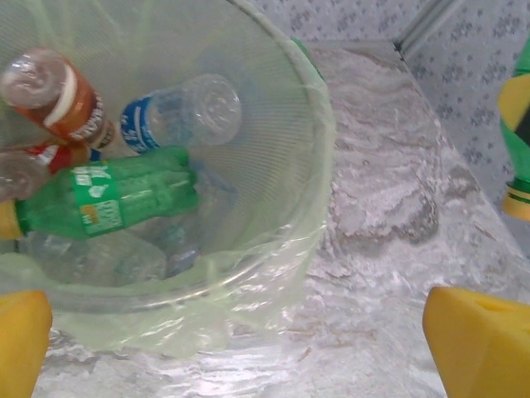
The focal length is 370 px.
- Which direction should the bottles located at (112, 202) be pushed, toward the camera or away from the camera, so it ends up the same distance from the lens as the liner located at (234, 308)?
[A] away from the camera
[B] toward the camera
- B
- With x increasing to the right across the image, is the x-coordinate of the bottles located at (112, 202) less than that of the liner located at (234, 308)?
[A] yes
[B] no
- A
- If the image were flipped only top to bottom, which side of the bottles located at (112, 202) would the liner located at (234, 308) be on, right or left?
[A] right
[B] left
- A
